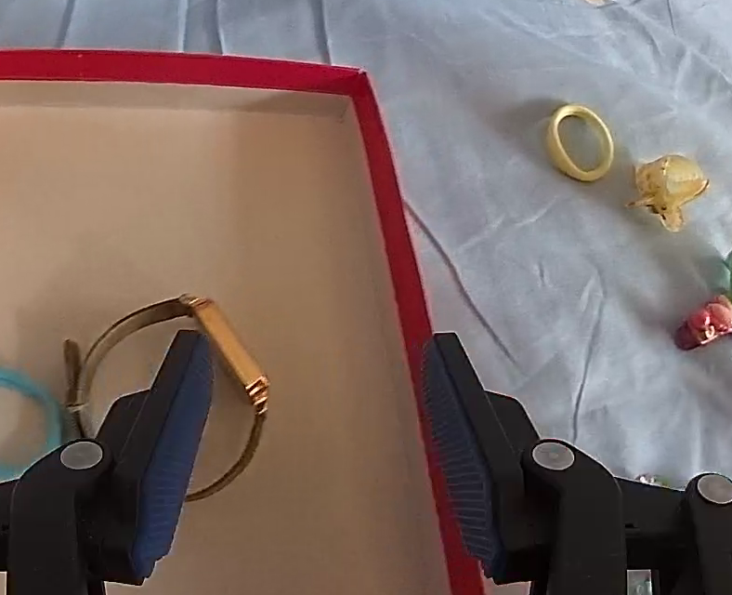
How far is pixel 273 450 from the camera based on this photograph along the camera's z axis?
172 millimetres

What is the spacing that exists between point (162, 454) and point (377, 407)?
110 millimetres

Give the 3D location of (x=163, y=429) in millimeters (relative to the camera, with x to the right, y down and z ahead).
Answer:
(-32, 22, 87)

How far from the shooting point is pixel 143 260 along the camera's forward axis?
0.602 ft

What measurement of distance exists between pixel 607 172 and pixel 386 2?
5.67 inches

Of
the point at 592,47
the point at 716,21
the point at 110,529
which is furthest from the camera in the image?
the point at 716,21

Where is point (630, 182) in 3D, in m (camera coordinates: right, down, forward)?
(0.138, -0.054, 0.271)

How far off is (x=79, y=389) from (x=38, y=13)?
0.217 m

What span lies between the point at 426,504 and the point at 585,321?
0.103 meters

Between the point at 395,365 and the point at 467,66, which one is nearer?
the point at 395,365

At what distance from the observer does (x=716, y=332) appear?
0.233 m

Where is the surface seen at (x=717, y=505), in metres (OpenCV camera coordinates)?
(0.052, 0.033, 0.070)

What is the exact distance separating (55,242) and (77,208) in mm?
15

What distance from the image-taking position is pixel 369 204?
21.0 cm

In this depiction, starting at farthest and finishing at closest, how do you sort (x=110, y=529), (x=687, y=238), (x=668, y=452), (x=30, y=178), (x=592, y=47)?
(x=592, y=47), (x=687, y=238), (x=668, y=452), (x=30, y=178), (x=110, y=529)

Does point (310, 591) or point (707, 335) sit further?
point (707, 335)

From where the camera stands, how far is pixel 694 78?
1.041 ft

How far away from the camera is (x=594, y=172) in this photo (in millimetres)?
264

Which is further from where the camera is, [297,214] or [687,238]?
[687,238]

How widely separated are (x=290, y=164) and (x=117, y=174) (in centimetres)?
6.6

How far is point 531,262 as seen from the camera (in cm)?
23.6

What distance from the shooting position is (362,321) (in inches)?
7.77

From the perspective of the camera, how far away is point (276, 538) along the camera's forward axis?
16.0cm
